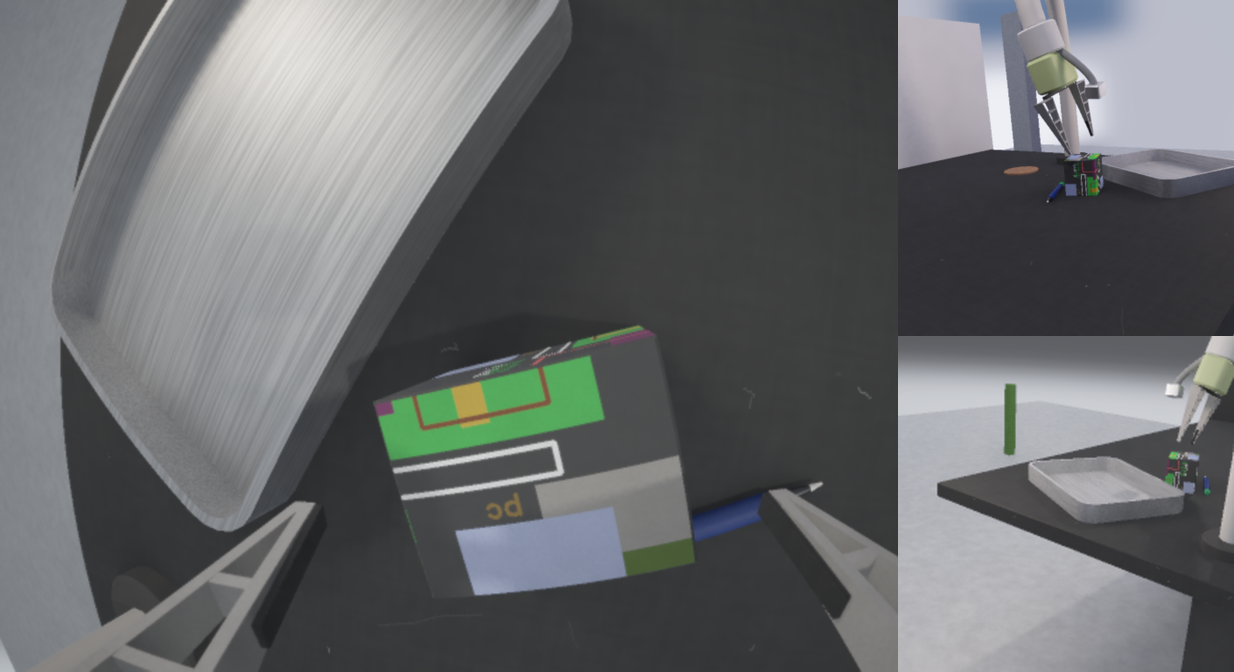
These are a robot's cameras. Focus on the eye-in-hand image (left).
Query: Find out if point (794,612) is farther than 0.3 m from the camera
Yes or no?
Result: no
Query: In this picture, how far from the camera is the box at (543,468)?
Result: 0.11 m
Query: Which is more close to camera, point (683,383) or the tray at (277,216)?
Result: point (683,383)
